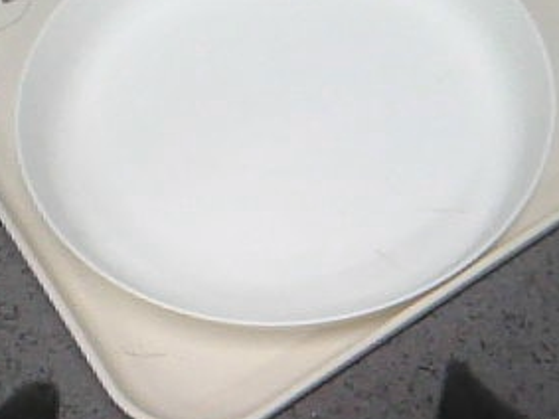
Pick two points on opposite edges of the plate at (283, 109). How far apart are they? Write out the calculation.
Physical span ≈ 18.3 cm
Edges: (16, 115), (552, 115)
Span in pixels = 552 - 16 = 536 px
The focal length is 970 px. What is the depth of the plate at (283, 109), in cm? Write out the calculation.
Distance = focal length · physical span / span in pixels = 970 · 18.3 / 536 = 33.1 cm
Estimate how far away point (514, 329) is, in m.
0.305
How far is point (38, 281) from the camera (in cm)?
32.3
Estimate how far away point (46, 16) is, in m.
0.387
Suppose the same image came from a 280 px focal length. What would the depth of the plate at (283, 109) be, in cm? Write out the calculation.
Distance = focal length · physical span / span in pixels = 280 · 18.3 / 536 = 9.6 cm
